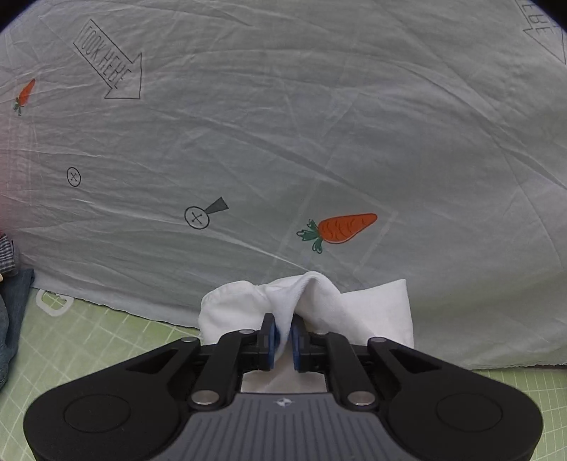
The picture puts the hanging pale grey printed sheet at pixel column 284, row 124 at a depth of 208 millimeters.
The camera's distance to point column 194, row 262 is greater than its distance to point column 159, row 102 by 93 millimeters.
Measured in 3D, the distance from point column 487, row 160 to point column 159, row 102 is 315 millimeters.
